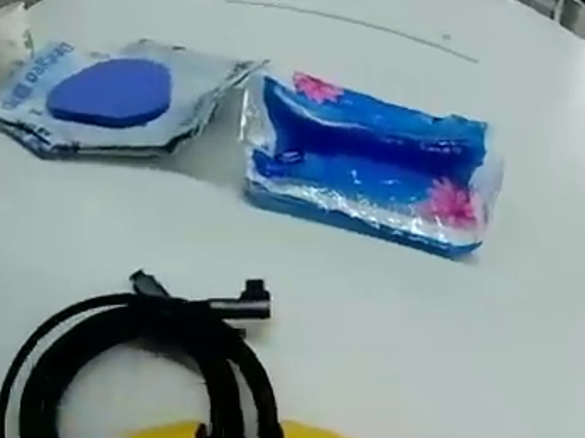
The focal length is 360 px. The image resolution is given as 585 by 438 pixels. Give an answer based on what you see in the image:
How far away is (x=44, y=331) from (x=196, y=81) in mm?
182

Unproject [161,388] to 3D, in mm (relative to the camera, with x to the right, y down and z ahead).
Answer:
(-50, 66, 120)

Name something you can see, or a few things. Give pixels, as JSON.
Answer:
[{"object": "coiled black cable", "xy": [130, 396]}]

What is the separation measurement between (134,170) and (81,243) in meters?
0.053

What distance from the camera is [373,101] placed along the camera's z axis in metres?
0.221

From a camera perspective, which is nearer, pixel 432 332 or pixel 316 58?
pixel 432 332

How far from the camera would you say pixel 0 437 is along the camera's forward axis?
88mm

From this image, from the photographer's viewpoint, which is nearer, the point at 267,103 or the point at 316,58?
the point at 267,103

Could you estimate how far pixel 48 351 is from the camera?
0.110 meters

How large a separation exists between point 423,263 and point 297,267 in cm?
6.2

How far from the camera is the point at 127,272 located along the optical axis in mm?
149

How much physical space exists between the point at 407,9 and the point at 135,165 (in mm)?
399

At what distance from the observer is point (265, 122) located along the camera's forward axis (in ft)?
0.595

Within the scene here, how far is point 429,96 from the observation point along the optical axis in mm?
255

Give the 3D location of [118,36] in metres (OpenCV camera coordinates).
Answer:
(-0.169, -0.199, 0.307)

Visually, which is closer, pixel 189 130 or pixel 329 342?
pixel 329 342

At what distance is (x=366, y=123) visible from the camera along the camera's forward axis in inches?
7.05

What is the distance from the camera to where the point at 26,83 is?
0.221 meters
